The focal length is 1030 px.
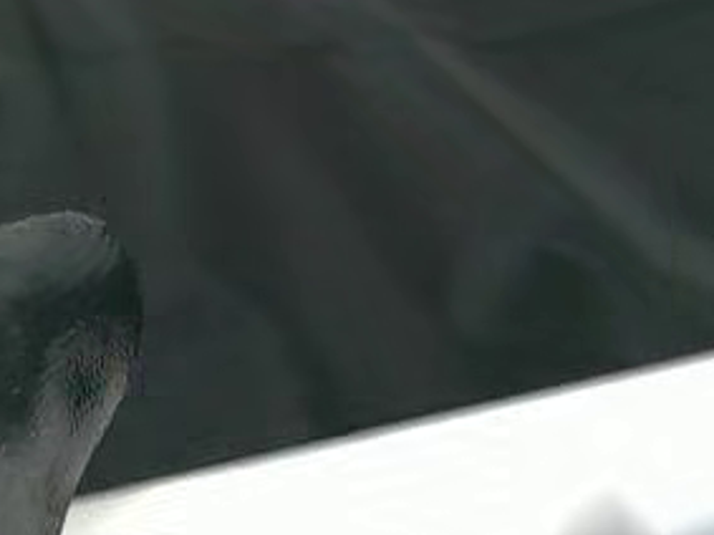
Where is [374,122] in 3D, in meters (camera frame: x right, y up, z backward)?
(0.005, 0.045, -0.316)

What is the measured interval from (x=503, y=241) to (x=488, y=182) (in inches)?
1.24

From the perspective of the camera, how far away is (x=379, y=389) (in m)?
0.21

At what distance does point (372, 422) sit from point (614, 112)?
17.8cm

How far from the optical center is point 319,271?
245 mm

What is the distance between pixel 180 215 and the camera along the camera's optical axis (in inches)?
10.28

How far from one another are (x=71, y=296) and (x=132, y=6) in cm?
31.8

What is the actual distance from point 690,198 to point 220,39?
0.17 m

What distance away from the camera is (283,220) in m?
0.26

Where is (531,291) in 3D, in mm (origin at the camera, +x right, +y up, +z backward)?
(41, -5, -244)

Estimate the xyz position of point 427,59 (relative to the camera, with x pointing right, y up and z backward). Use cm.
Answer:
(2.5, 7.4, -36.1)

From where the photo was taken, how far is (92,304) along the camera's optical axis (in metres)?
0.09

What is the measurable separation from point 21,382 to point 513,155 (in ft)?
0.81

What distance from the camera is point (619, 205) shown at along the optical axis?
0.28m

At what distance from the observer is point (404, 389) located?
211mm

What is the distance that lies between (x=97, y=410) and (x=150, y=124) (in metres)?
0.22

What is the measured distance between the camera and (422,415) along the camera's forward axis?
204 millimetres

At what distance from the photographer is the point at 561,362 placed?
0.723 feet
